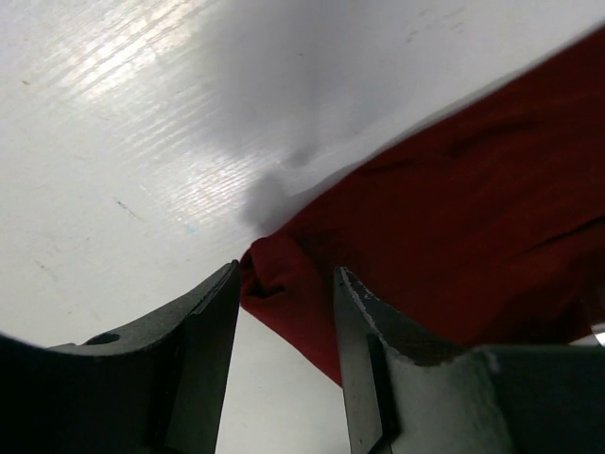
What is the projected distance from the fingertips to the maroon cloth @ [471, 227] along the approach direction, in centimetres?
6.4 cm from the fingertips.
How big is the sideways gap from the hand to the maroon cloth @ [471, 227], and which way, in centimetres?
My estimate is 10.9 cm right.
